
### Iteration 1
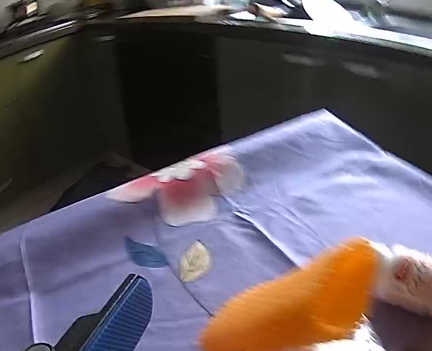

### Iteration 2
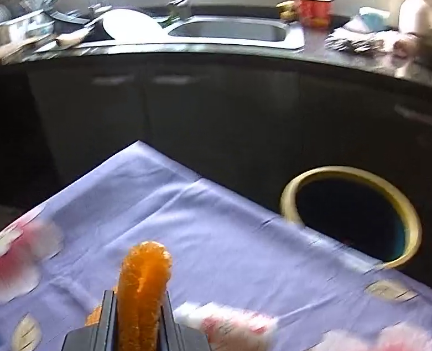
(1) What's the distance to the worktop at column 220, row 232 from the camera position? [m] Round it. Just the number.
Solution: 0.4
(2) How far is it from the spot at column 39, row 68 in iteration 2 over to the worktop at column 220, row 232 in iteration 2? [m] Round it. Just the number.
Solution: 0.8
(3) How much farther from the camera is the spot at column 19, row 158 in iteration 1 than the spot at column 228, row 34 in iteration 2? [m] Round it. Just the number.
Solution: 0.4
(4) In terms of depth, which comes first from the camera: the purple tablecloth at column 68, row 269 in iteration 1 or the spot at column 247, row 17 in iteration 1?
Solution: purple tablecloth at column 68, row 269 in iteration 1
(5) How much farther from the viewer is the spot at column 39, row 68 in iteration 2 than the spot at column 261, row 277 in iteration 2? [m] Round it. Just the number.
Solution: 0.6
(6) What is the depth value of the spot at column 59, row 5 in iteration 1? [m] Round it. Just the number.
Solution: 1.8
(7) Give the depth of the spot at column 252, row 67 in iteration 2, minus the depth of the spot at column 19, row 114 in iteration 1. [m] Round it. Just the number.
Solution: -0.7
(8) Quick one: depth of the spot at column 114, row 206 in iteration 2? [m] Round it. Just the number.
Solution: 0.4
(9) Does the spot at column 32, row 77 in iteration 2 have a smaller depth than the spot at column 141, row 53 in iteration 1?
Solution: Yes.
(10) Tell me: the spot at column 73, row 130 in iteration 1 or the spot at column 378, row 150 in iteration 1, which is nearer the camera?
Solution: spot at column 378, row 150 in iteration 1
